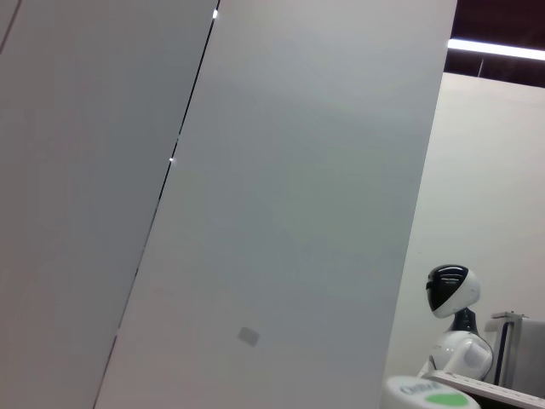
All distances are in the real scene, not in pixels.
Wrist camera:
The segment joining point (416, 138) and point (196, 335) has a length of 464 mm.
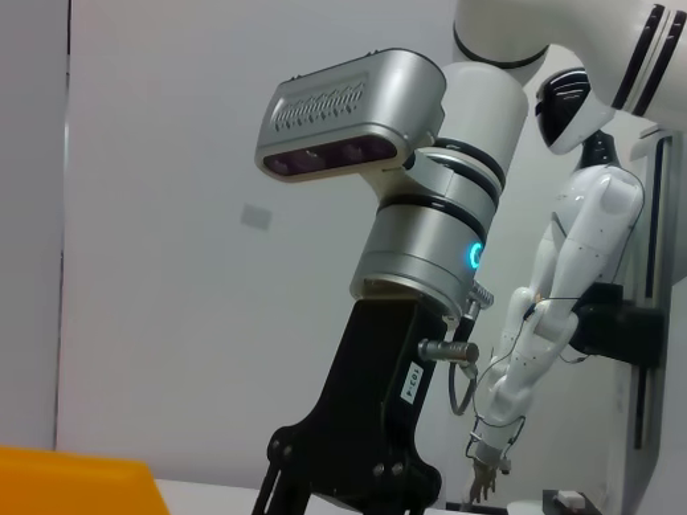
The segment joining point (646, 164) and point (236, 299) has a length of 1517 mm.
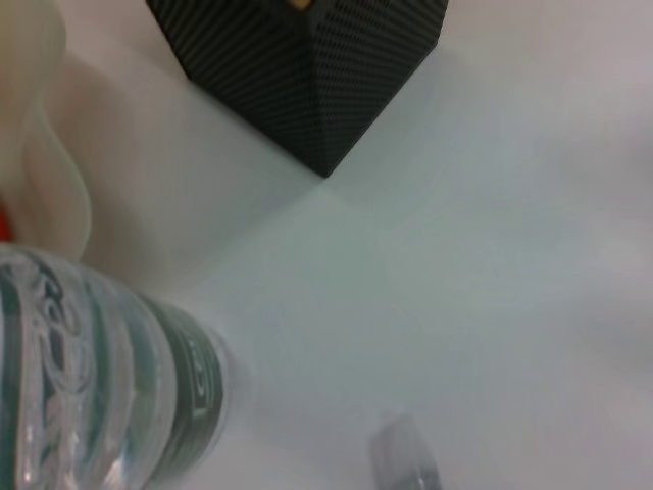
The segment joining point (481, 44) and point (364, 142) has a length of 61 mm.
